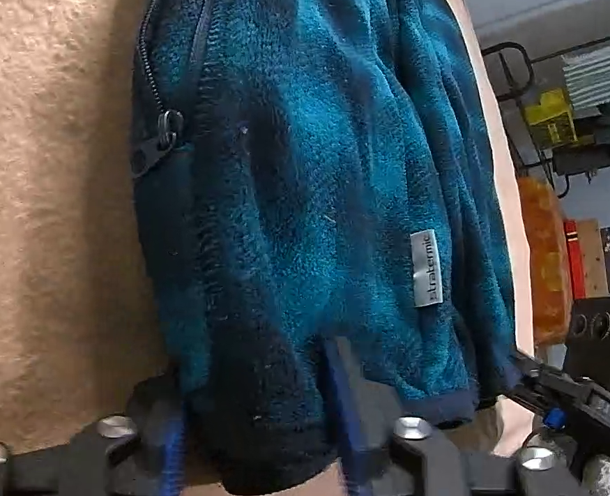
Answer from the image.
- the spot at column 390, row 270 z distance from camera (inches): 6
- 3D dist the spot at column 62, row 388 to the spot at column 551, row 80 (inches): 114
- farther from camera (the spot at column 331, row 57 vs the spot at column 62, row 388): spot at column 331, row 57
- camera-nearest of the spot at column 551, row 80 and the spot at column 523, row 164: spot at column 551, row 80
- camera proximity the spot at column 522, row 123 vs the spot at column 35, row 201: spot at column 35, row 201
- line length the spot at column 522, row 123 to the spot at column 390, row 270 (inches): 124
